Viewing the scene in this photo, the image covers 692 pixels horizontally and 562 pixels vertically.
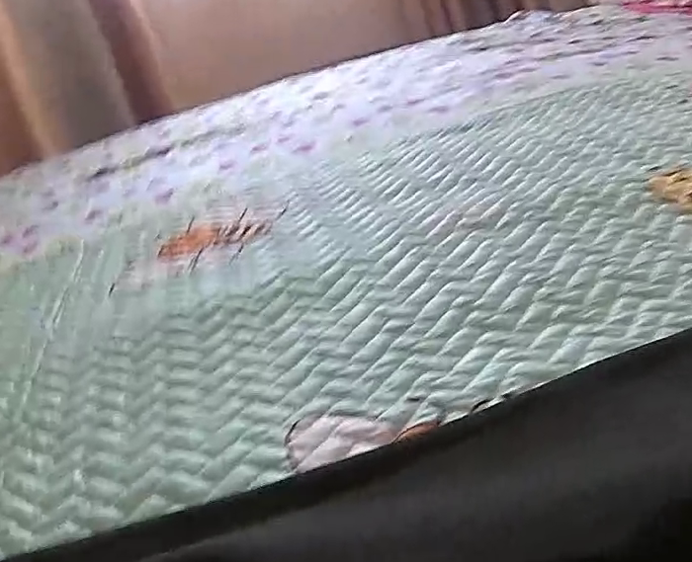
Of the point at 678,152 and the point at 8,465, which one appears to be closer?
the point at 8,465

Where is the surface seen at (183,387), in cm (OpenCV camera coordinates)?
(-9.3, 6.1, 41.3)

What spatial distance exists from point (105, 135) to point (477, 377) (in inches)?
80.76

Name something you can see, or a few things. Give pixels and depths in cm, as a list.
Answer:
- bed (276, 285): 51.0 cm

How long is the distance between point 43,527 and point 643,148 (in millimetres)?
559

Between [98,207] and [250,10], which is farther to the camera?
[250,10]

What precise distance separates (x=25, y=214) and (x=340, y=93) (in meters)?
0.540

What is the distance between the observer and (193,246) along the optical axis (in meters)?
0.643

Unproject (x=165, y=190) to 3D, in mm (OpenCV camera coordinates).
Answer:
(-222, -118, 906)

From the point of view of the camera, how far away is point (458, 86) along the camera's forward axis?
3.389 feet

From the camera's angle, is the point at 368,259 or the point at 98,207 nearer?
the point at 368,259

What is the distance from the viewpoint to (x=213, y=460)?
0.337m

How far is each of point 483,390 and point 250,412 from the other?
119 millimetres

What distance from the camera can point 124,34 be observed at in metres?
2.133

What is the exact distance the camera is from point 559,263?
0.445 meters

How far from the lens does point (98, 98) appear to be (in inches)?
84.46

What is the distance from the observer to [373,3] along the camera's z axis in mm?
2368

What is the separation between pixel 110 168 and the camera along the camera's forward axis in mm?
1165
